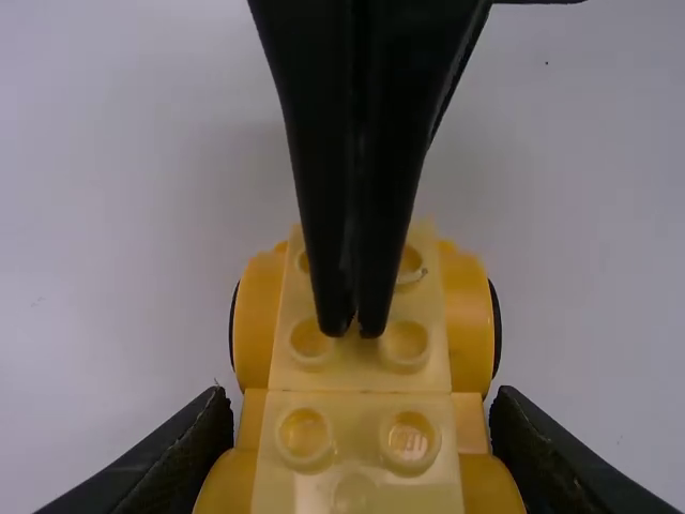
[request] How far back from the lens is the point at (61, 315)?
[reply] about 12.5 centimeters
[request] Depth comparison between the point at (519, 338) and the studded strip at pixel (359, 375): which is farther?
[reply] the point at (519, 338)
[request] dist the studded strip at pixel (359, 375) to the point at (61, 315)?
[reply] about 10.6 centimeters
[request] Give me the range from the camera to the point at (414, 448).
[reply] about 6.1 centimeters
